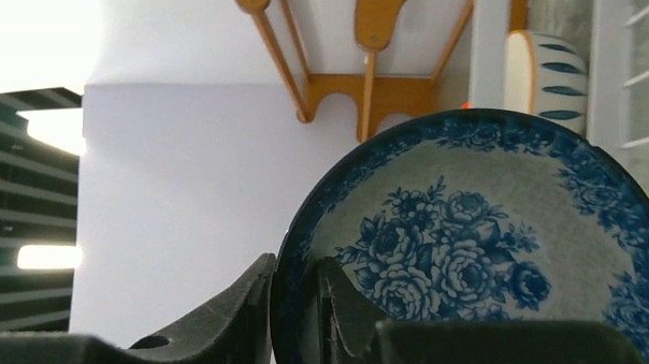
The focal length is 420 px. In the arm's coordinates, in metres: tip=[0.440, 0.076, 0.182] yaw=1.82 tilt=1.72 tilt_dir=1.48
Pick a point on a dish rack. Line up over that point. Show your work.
Dish rack: at (617, 15)
Where the gripper would land: (373, 265)
Gap right in the image ≈ 0.098 m
Gap up in the image ≈ -0.070 m (measured parallel to the ground, though from here the point appears above the landing spot)
Image right, in the arm's axes = (cos(yaw), sin(yaw)) = (cos(1.82), sin(1.82)) = (-0.247, 0.969)
Image up, in the arm's axes = (-sin(yaw), cos(yaw)) = (-0.969, -0.247)
Move = gap right × image right + gap up × image up = 0.098 × (-0.247, 0.969) + (-0.070) × (-0.969, -0.247) = (0.044, 0.112) m
Goal = tip + move = (0.440, 0.076) + (0.044, 0.112) = (0.484, 0.188) m
Length of the move = √(0.044² + 0.112²) = 0.120 m
Lined up before the move (within 0.02 m)? 0.120 ≥ 0.02, so no
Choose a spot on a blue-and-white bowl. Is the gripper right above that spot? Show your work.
Blue-and-white bowl: at (469, 214)
Where the gripper would land: (373, 265)
Gap right in the image ≈ 0.018 m
Gap up in the image ≈ -0.013 m (measured parallel to the ground, though from here the point appears above the landing spot)
Image right, in the arm's axes = (cos(yaw), sin(yaw)) = (cos(1.82), sin(1.82)) = (-0.247, 0.969)
Image up, in the arm's axes = (-sin(yaw), cos(yaw)) = (-0.969, -0.247)
Move = gap right × image right + gap up × image up = 0.018 × (-0.247, 0.969) + (-0.013) × (-0.969, -0.247) = (0.008, 0.021) m
Goal = tip + move = (0.440, 0.076) + (0.008, 0.021) = (0.448, 0.097) m
Length of the move = √(0.008² + 0.021²) = 0.022 m
Lined up (within 0.02 m)? 0.022 ≥ 0.02, so no
